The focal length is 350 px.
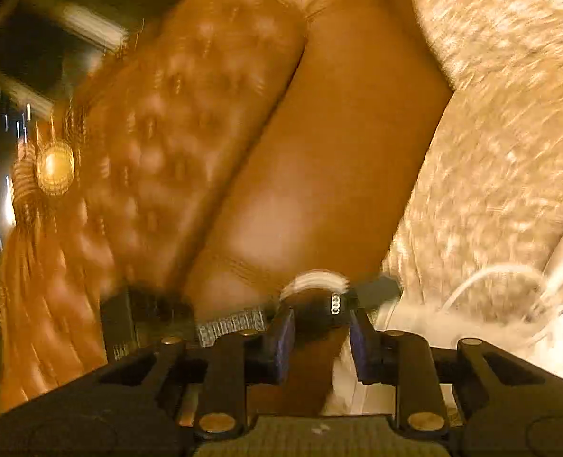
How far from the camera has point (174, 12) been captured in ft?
2.55

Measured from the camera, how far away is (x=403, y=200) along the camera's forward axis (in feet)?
2.03

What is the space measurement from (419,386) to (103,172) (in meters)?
0.71

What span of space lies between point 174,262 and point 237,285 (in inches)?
4.68

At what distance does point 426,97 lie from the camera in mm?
664

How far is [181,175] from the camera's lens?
63.1 centimetres

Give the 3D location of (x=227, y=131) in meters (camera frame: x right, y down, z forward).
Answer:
(-0.105, -0.183, 0.654)

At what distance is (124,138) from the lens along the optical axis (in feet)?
2.16

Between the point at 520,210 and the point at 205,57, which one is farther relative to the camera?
the point at 205,57

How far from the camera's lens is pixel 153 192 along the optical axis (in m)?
0.62

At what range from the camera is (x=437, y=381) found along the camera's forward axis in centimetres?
6.9

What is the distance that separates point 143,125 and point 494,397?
0.73m

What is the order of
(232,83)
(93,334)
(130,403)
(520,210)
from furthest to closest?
1. (232,83)
2. (93,334)
3. (520,210)
4. (130,403)

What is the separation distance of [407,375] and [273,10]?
845 mm

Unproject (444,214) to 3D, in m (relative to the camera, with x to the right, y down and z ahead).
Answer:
(0.244, -0.024, 0.497)

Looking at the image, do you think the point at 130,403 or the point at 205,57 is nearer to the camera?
the point at 130,403

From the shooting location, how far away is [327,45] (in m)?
0.69

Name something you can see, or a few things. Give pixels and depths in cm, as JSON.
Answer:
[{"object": "quilted gold sofa cover", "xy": [557, 112], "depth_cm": 37.5}]
